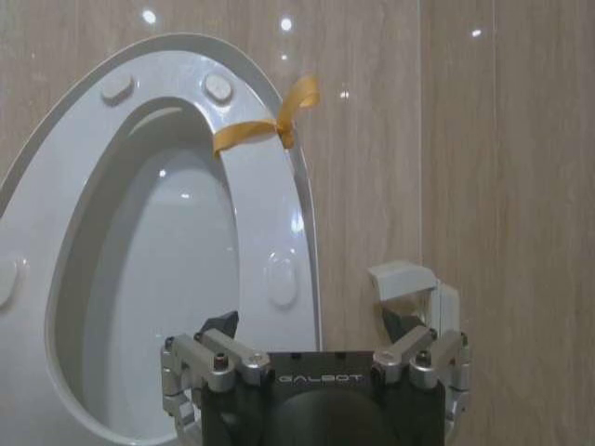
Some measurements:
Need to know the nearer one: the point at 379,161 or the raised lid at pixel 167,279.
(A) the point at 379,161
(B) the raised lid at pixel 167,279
B
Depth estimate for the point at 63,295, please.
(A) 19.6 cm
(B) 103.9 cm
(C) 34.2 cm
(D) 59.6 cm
C
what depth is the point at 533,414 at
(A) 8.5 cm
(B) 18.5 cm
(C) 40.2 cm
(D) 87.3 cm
C
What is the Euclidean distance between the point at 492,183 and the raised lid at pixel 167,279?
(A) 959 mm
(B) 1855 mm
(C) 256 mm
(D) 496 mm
D
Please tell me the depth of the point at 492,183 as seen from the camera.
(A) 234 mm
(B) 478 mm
B
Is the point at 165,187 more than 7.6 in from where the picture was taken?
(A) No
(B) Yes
B
